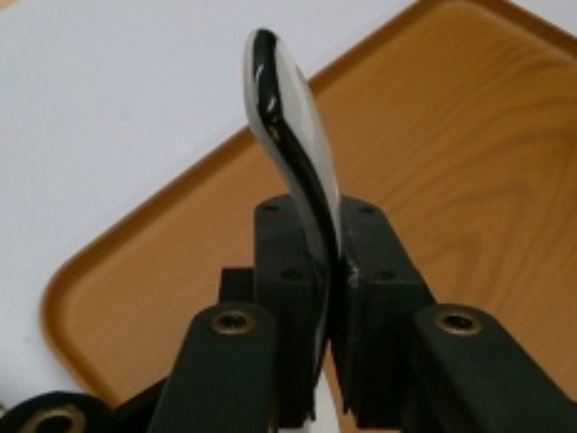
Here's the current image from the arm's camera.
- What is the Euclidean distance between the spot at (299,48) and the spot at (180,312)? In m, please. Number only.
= 0.206
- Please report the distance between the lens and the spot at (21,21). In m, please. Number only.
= 0.373
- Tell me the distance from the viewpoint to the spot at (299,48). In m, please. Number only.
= 0.375
